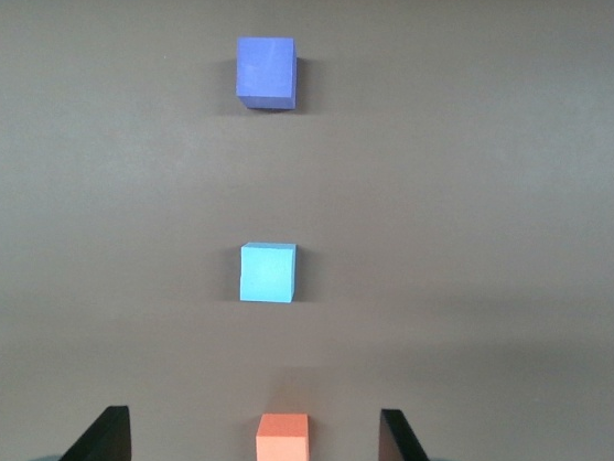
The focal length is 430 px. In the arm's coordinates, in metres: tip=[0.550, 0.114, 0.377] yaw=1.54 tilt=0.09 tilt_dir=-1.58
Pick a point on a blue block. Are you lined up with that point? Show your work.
Blue block: at (268, 271)
Where the gripper would land: (301, 274)
Gap right in the image ≈ -0.034 m
Gap up in the image ≈ 0.013 m
Image right, in the arm's axes = (cos(yaw), sin(yaw)) = (cos(1.54), sin(1.54)) = (0.031, 1.000)
Image up, in the arm's axes = (-sin(yaw), cos(yaw)) = (-1.000, 0.031)
Move = gap right · image right + gap up · image up = -0.034 · (0.031, 1.000) + 0.013 · (-1.000, 0.031) = (-0.014, -0.034) m
Target = tip + move = (0.550, 0.114) + (-0.014, -0.034) = (0.536, 0.080) m
Length of the move = √((-0.014)² + (-0.034)²) = 0.037 m
Lined up (within 0.02 m)? 0.037 ≥ 0.02, so no
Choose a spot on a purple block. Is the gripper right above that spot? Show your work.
Purple block: at (265, 73)
Where the gripper would land: (301, 274)
Gap right in the image ≈ -0.035 m
Gap up in the image ≈ 0.226 m
Image right, in the arm's axes = (cos(yaw), sin(yaw)) = (cos(1.54), sin(1.54)) = (0.031, 1.000)
Image up, in the arm's axes = (-sin(yaw), cos(yaw)) = (-1.000, 0.031)
Move = gap right · image right + gap up · image up = -0.035 · (0.031, 1.000) + 0.226 · (-1.000, 0.031) = (-0.227, -0.028) m
Target = tip + move = (0.550, 0.114) + (-0.227, -0.028) = (0.323, 0.086) m
Length of the move = √((-0.227)² + (-0.028)²) = 0.229 m
Lined up (within 0.02 m)? 0.229 ≥ 0.02, so no
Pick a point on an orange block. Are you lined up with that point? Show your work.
Orange block: at (281, 449)
Where the gripper would land: (301, 274)
Gap right in the image ≈ -0.024 m
Gap up in the image ≈ -0.209 m
Image right, in the arm's axes = (cos(yaw), sin(yaw)) = (cos(1.54), sin(1.54)) = (0.031, 1.000)
Image up, in the arm's axes = (-sin(yaw), cos(yaw)) = (-1.000, 0.031)
Move = gap right · image right + gap up · image up = -0.024 · (0.031, 1.000) + (-0.209) · (-1.000, 0.031) = (0.208, -0.030) m
Target = tip + move = (0.550, 0.114) + (0.208, -0.030) = (0.758, 0.084) m
Length of the move = √(0.208² + (-0.030)²) = 0.210 m
Lined up (within 0.02 m)? 0.210 ≥ 0.02, so no
